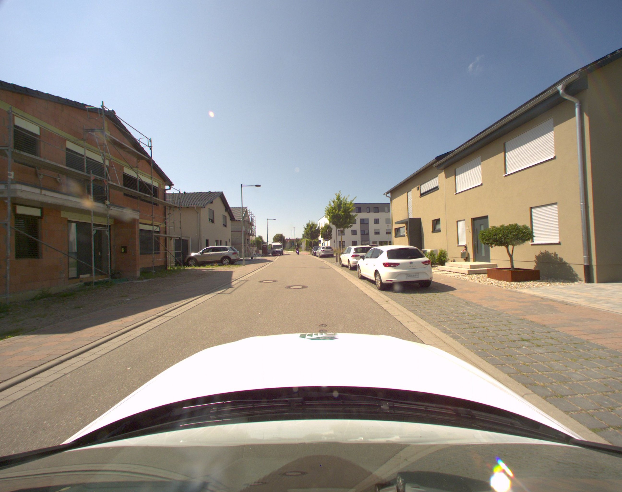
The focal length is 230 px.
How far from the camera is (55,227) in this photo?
851cm

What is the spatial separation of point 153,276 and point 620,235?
60.6 ft

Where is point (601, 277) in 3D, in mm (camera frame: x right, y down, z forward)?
(8495, 967, 6914)

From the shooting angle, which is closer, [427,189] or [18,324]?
[18,324]

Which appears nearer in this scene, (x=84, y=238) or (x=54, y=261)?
(x=54, y=261)

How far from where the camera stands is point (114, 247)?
11007 millimetres

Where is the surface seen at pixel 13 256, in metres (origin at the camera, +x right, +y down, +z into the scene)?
(-9.34, 0.36, 7.20)

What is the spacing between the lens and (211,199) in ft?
75.7

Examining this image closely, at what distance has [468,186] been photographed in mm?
12063

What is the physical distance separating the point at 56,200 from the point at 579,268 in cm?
1687

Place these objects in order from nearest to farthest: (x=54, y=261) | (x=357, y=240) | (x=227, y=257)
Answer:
(x=54, y=261)
(x=227, y=257)
(x=357, y=240)

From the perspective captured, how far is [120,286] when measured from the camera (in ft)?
30.3

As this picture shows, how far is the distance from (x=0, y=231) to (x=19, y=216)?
2.66 ft

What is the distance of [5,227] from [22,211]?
0.73 metres

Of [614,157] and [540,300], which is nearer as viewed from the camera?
[540,300]

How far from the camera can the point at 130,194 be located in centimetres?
1186

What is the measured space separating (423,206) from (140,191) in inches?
708

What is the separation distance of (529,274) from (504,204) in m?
3.54

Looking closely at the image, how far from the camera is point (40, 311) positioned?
612 cm

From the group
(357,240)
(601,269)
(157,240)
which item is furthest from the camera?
(357,240)

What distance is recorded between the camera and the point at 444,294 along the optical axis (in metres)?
6.65

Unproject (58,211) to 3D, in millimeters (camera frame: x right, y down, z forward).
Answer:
(-9496, -1218, 8621)

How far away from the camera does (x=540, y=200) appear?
841 centimetres
